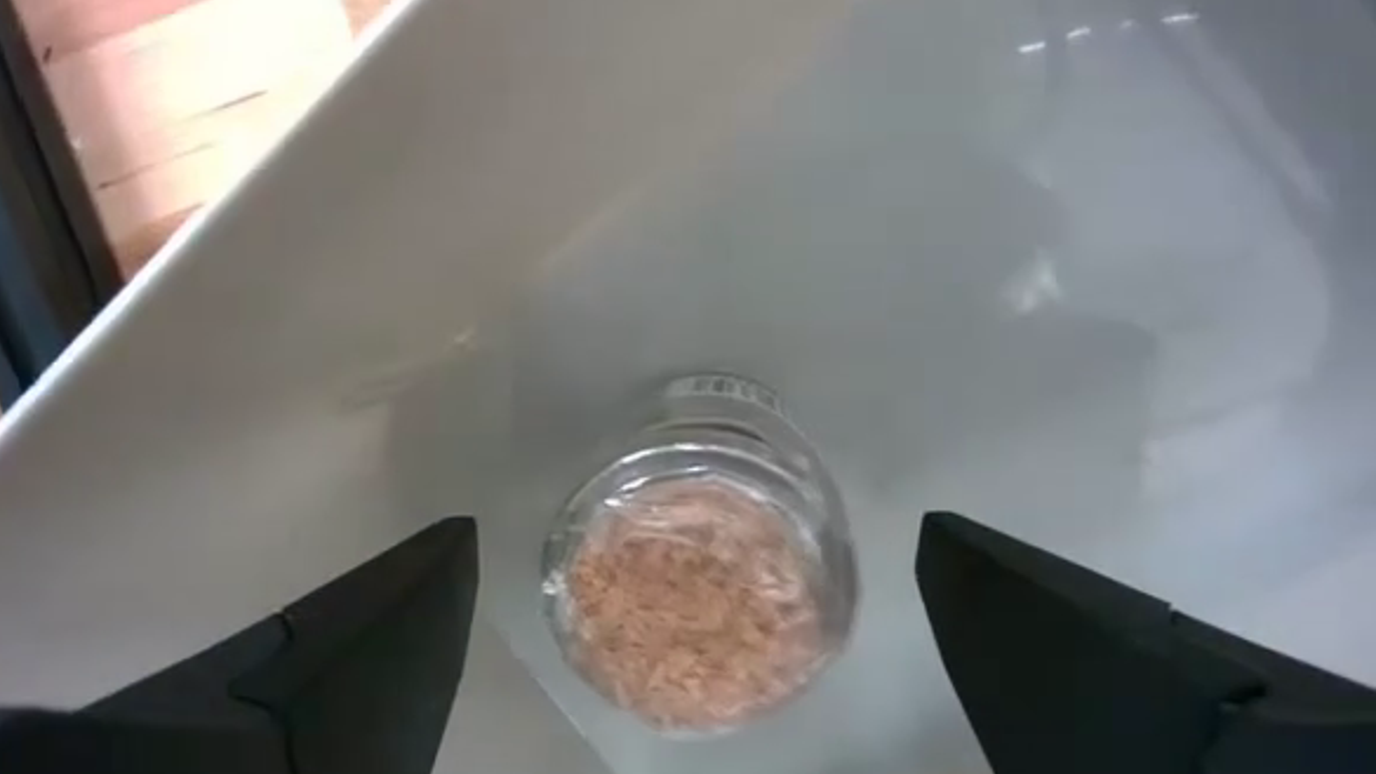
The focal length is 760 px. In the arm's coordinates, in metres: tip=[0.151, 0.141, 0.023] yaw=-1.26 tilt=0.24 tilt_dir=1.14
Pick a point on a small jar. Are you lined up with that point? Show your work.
Small jar: at (699, 591)
Spot straight below the gripper: (700, 544)
Offset right in the image ≈ 0.002 m
Offset up in the image ≈ 0.003 m
Image right, in the arm's axes = (cos(yaw), sin(yaw)) = (cos(-1.26), sin(-1.26)) = (0.306, -0.952)
Image up, in the arm's axes = (-sin(yaw), cos(yaw)) = (0.952, 0.306)
Move = offset right × image right + offset up × image up = 0.002 × (0.306, -0.952) + 0.003 × (0.952, 0.306) = (0.003, -0.001) m
Goal = tip + move = (0.151, 0.141) + (0.003, -0.001) = (0.154, 0.140) m
Length of the move = √(0.003² + (-0.001)²) = 0.003 m
Lined up (within 0.02 m)? 0.003 < 0.02, so yes
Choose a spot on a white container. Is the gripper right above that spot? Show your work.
White container: at (960, 203)
Spot straight below the gripper: (700, 544)
Offset right in the image ≈ 0.040 m
Offset up in the image ≈ 0.050 m
Image right, in the arm's axes = (cos(yaw), sin(yaw)) = (cos(-1.26), sin(-1.26)) = (0.306, -0.952)
Image up, in the arm's axes = (-sin(yaw), cos(yaw)) = (0.952, 0.306)
Move = offset right × image right + offset up × image up = 0.040 × (0.306, -0.952) + 0.050 × (0.952, 0.306) = (0.060, -0.023) m
Goal = tip + move = (0.151, 0.141) + (0.060, -0.023) = (0.211, 0.118) m
Length of the move = √(0.060² + (-0.023)²) = 0.064 m
Lined up (within 0.02 m)? 0.064 ≥ 0.02, so no
